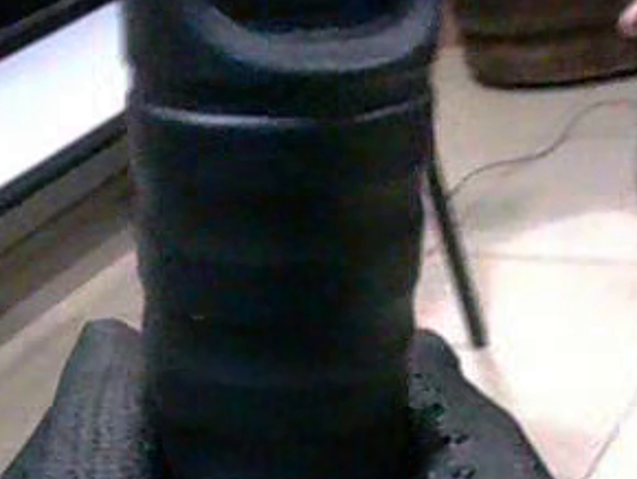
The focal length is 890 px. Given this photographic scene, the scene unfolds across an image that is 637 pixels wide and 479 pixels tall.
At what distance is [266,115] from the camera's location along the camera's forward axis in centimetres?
6.0

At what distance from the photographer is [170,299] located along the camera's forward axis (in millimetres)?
68

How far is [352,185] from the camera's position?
62 millimetres

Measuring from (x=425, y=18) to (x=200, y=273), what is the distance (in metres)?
0.03

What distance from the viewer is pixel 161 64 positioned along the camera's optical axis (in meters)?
0.06

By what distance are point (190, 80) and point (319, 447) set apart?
0.099ft

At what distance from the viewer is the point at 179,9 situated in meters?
0.06

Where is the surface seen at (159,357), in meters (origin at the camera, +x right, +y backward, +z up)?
(-0.013, -0.070, -0.009)

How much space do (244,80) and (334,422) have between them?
2.7 cm

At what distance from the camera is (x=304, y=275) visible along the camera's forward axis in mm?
64

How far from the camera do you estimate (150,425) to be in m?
0.07

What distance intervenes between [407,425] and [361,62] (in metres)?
0.03

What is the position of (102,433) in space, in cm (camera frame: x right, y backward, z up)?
(-1.8, -7.0, -1.6)

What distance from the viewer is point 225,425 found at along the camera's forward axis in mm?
68

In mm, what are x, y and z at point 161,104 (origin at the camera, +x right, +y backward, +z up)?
(-11, -61, 9)

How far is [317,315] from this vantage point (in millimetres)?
66

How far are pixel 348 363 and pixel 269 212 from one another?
0.01m
